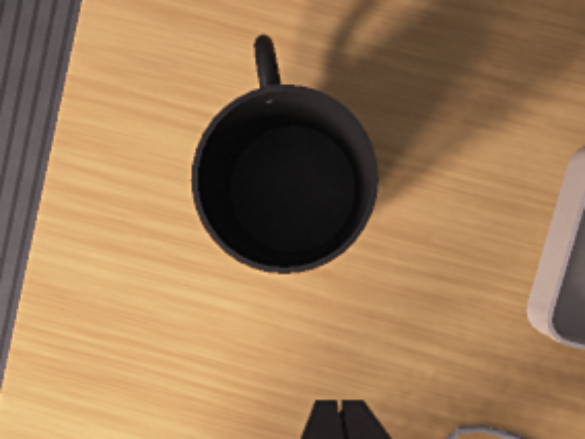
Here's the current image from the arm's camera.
What distance separates the mug at column 283, row 174 from the camera, in cm? A rough figure will do. Answer: 37
How far into the scene is the spot at column 382, row 256, counting from the camera, in cm? A rough figure will do. Answer: 38
The spot at column 237, row 339 is how far from the camera, in cm? A rough figure will do. Answer: 38
